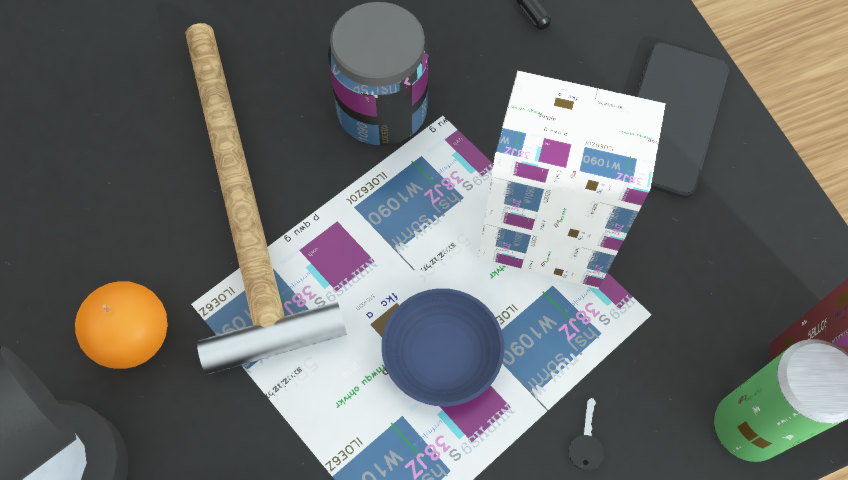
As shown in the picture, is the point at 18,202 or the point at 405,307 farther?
the point at 18,202

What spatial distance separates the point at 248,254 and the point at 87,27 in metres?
0.300

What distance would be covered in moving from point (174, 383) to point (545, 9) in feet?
1.559

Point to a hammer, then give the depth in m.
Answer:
(247, 235), 0.684 m

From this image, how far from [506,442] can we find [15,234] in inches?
17.12

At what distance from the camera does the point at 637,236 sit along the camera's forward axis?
2.345 ft

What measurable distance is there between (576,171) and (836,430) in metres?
0.303

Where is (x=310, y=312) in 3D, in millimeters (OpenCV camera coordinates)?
(-87, 56, 658)

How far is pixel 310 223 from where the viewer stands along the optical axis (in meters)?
0.717

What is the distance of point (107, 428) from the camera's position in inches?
24.11

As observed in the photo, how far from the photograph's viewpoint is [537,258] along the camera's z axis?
0.672m

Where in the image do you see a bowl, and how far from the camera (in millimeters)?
(442, 347), 668 millimeters

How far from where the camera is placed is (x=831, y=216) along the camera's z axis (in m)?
0.724

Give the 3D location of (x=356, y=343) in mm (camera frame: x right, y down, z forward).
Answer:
(-53, 81, 673)

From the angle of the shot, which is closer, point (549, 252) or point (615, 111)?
point (615, 111)

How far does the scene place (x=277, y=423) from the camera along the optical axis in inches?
25.47

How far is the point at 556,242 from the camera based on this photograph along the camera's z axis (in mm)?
639

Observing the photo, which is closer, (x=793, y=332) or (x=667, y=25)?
(x=793, y=332)

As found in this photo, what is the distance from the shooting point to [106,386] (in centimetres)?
65.8
